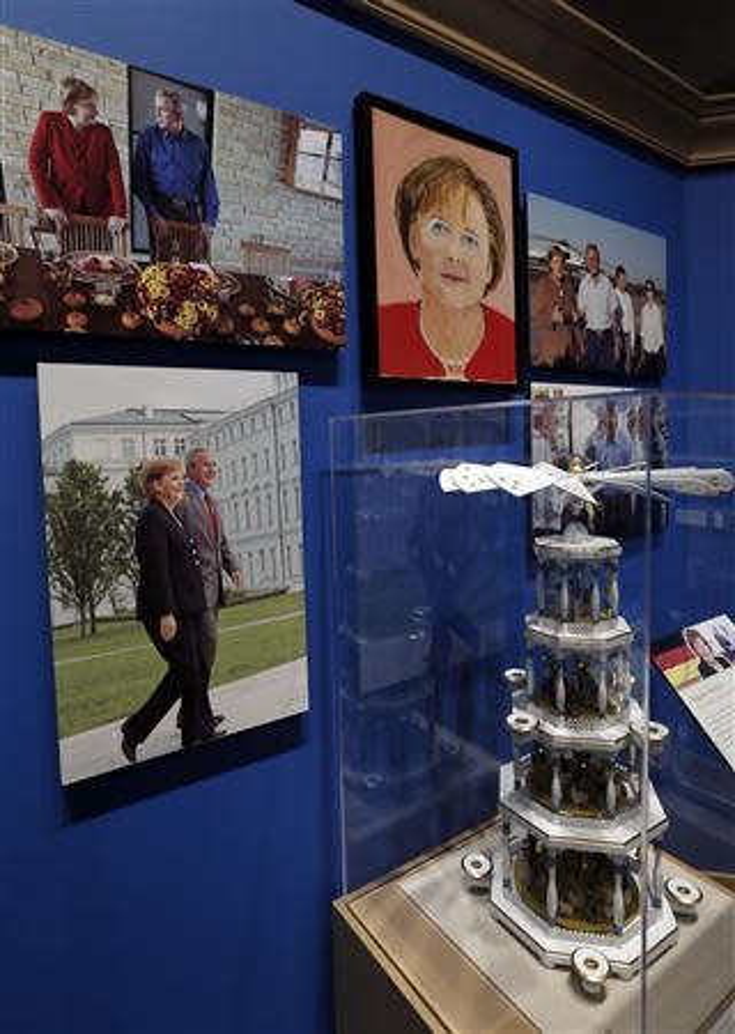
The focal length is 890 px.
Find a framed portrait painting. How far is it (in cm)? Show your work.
Position in the image: (437, 249)
Edges: (416, 113), (455, 382)
Size in pixels = sqrt((455 - 416)^2 + (382 - 113)^2) = 272 px
Actual size ≈ 53.2 cm
Distance = focal length * actual size / size in pixels = 890 * 53.2 / 272 = 174.1 cm
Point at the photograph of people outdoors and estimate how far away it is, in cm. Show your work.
Position in the image: (168, 559)
Edges: (168, 752), (173, 371)
Size in pixels = sqrt((173 - 168)^2 + (752 - 371)^2) = 381 px
Actual size ≈ 61.6 cm
Distance = focal length * actual size / size in pixels = 890 * 61.6 / 381 = 143.9 cm
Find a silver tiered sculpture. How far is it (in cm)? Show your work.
Position in the image: (577, 777)
Edges: (573, 525), (591, 993)
Size in pixels = sqrt((591 - 573)^2 + (993 - 525)^2) = 468 px
Actual size ≈ 75.2 cm
Distance = focal length * actual size / size in pixels = 890 * 75.2 / 468 = 143.0 cm
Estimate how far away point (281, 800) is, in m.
1.608
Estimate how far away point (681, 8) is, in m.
1.925
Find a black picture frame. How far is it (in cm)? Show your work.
Position in the image: (373, 258)
Edges: (396, 102), (460, 389)
Size in pixels = sqrt((460 - 396)^2 + (389 - 102)^2) = 294 px
Actual size ≈ 53.8 cm
Distance = focal length * actual size / size in pixels = 890 * 53.8 / 294 = 162.9 cm
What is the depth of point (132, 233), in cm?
137.0
